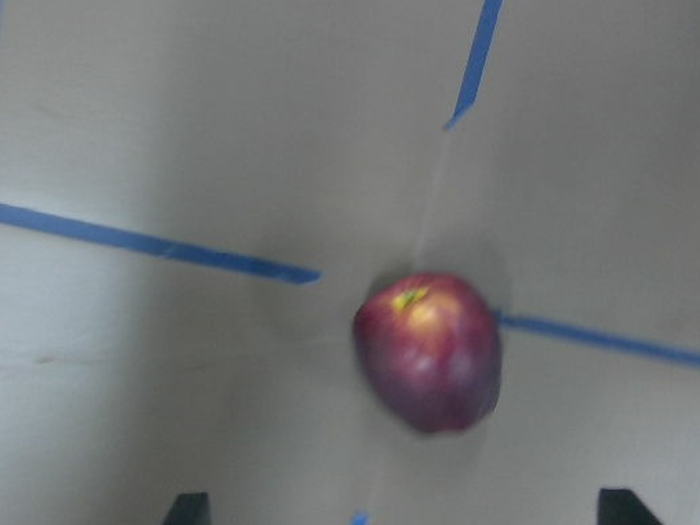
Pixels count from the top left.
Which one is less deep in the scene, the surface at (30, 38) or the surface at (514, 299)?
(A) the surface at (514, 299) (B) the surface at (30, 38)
(B) the surface at (30, 38)
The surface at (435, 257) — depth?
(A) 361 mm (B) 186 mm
(A) 361 mm
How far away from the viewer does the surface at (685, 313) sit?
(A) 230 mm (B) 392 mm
(B) 392 mm
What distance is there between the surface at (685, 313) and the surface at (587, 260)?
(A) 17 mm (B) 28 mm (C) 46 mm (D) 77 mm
(D) 77 mm
